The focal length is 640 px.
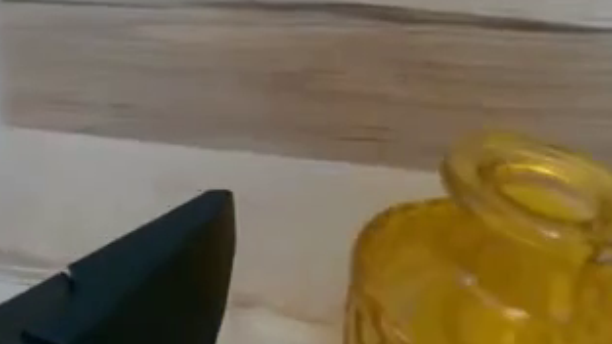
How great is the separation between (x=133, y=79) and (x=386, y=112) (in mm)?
69

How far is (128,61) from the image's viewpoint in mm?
176

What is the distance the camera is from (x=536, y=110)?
0.537ft

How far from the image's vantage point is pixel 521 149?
166 mm

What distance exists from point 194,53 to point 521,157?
92 millimetres

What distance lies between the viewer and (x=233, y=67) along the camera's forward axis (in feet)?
0.56

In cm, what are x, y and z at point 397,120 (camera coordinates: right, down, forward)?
(2.5, -1.4, 17.0)

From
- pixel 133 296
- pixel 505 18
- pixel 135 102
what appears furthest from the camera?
pixel 135 102

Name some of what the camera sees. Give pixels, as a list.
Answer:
- yellow vase [505, 292]

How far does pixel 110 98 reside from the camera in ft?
0.59

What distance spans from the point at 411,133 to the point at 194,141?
0.06m

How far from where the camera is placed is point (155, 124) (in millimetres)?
181

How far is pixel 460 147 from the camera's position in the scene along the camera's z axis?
17.0 cm

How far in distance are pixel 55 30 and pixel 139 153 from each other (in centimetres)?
4.0

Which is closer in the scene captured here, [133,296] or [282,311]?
[133,296]

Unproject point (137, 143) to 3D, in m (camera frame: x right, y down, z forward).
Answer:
(-0.046, -0.008, 0.184)

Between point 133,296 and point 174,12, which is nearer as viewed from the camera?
point 133,296

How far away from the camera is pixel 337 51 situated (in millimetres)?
166
